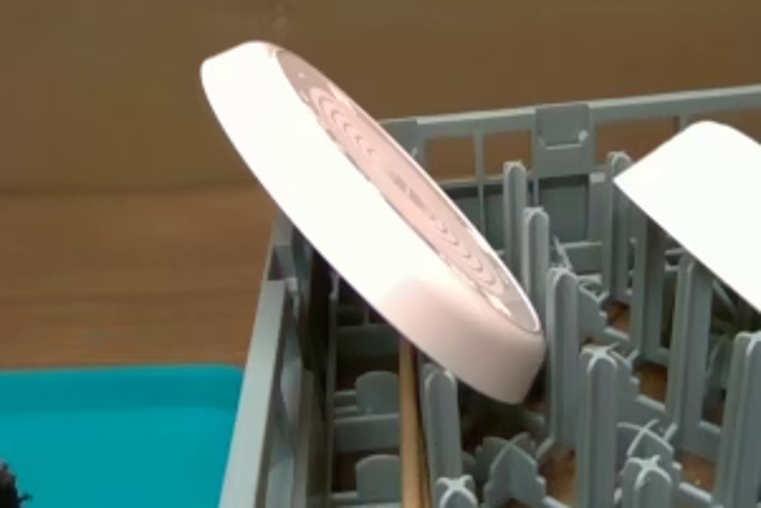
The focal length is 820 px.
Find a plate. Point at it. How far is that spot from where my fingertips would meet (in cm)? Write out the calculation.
Where the fingertips would meet: at (408, 507), depth ≈ 9.5 cm
Plate: at (367, 223), depth ≈ 24.9 cm
Ahead = object depth - fingertip depth = 24.9 - 9.5 = 15.4 cm
Right of the fingertips ≈ -1.2 cm
Down from the fingertips ≈ -3.0 cm
Distance = √(ahead² + right² + down²) = √(15.4² + (-1.2)² + (-3.0)²) = 15.7 cm
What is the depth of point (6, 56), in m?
0.620
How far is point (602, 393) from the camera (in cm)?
26.4
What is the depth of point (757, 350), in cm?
26.0
